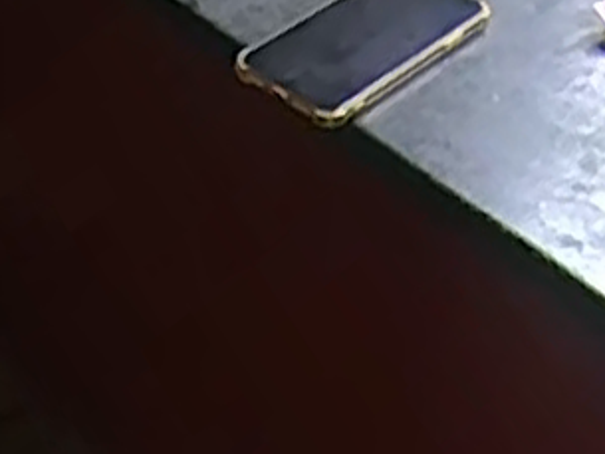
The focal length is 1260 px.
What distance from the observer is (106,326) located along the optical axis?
1.520 meters

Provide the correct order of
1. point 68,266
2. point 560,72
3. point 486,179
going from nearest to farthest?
point 486,179 < point 560,72 < point 68,266

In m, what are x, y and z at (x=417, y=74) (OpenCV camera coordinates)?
(0.065, -0.086, 0.712)

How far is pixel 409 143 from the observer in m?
0.673

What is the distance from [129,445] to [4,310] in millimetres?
219

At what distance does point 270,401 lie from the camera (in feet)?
4.956

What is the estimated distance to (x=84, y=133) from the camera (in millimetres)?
1521

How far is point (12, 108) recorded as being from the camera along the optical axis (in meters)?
1.489

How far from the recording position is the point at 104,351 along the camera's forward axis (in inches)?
59.55

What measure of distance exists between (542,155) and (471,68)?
8.5 centimetres

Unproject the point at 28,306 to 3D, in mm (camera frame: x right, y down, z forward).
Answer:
(-325, 94, 1502)

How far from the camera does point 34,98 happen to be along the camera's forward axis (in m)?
1.498

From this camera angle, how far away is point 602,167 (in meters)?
0.664

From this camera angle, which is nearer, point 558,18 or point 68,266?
point 558,18

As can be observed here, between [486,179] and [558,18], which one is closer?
[486,179]

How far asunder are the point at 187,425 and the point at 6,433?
0.210 metres

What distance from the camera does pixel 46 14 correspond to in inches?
56.04

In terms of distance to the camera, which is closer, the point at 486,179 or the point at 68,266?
the point at 486,179

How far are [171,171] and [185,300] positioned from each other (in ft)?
0.526

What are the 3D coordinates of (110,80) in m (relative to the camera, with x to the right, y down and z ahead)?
(-0.231, -0.177, 1.519)

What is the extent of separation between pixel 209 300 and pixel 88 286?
0.488 ft

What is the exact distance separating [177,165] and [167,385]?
271 mm

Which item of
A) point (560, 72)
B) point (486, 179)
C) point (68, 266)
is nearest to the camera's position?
point (486, 179)
